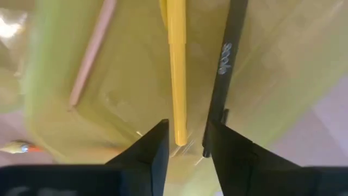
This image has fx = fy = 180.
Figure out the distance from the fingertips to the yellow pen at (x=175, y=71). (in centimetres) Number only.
3.7

